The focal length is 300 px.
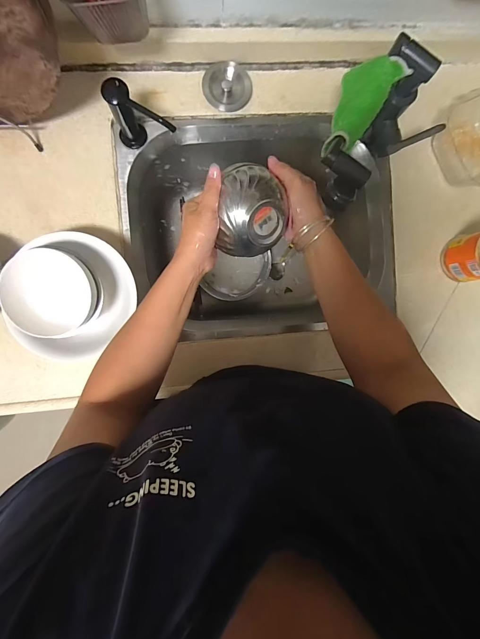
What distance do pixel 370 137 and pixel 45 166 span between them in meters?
0.578

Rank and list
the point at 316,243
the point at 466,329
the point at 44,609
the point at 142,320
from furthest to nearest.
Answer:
1. the point at 466,329
2. the point at 316,243
3. the point at 142,320
4. the point at 44,609

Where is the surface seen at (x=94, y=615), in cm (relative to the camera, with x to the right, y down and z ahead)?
(-7.0, 14.2, 14.2)

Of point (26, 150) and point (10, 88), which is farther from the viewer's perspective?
point (26, 150)

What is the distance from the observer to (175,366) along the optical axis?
49.4 centimetres

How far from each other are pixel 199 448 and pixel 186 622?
9.7 cm

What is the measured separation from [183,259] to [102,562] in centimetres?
29.5

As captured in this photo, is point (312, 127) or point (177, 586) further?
point (312, 127)

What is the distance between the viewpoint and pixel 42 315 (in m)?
0.452

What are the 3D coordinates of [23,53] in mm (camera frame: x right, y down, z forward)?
(-258, -317, 354)

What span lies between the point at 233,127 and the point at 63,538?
2.044ft

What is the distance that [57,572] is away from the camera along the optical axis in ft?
0.506

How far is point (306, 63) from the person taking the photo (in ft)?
1.814

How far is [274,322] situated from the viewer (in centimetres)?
63.6

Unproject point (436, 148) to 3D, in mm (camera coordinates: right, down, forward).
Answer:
(373, -325, 564)

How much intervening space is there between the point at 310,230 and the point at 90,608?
0.407 meters

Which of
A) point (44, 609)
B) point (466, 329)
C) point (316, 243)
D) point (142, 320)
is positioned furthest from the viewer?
point (466, 329)

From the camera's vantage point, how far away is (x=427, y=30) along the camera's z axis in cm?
53.0

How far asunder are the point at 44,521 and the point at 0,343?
457 mm

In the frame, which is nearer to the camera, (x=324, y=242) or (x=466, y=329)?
(x=324, y=242)

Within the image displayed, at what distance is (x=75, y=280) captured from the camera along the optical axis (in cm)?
48.4

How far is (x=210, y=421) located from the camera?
0.822 feet

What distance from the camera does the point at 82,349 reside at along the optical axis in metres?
0.513
